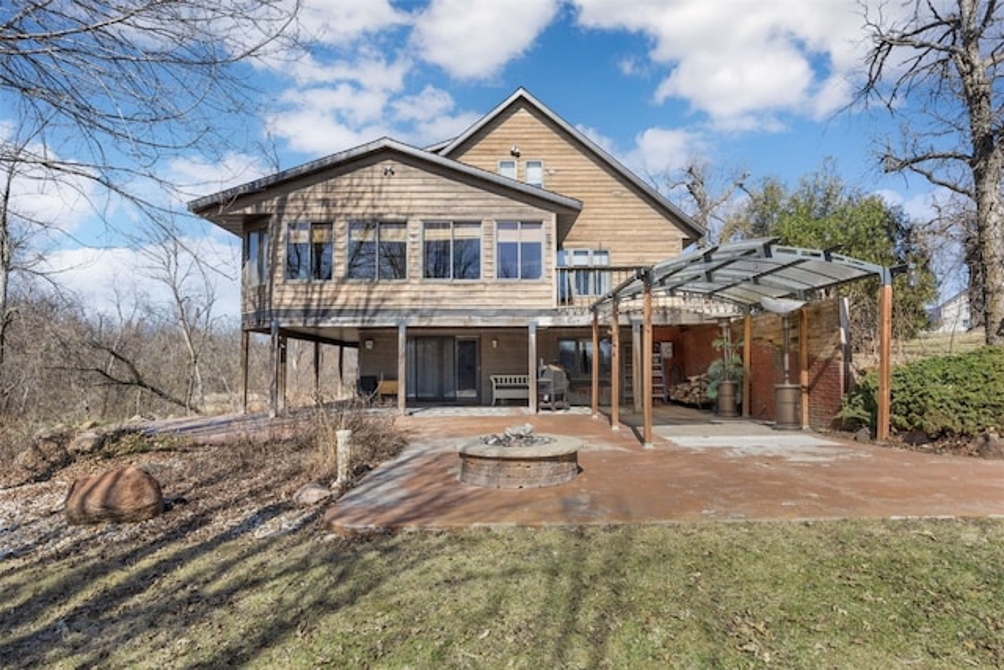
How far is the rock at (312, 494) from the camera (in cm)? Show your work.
Edge pixels: (294, 494), (332, 494)
True size ≈ 36.2 cm
Apparent size = 332 − 294 = 38 px
Focal length ≈ 550 px
Distance from the camera = focal length × true size ÷ apparent size = 550 × 36.2 ÷ 38 = 523.9 cm
